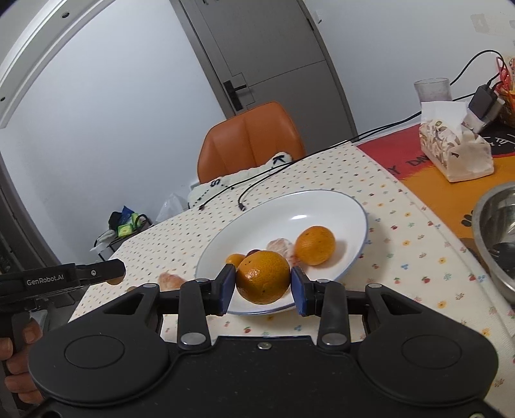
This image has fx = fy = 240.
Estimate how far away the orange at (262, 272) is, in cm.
13.8
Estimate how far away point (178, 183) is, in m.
1.83
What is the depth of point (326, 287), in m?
0.09
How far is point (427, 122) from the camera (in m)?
0.32
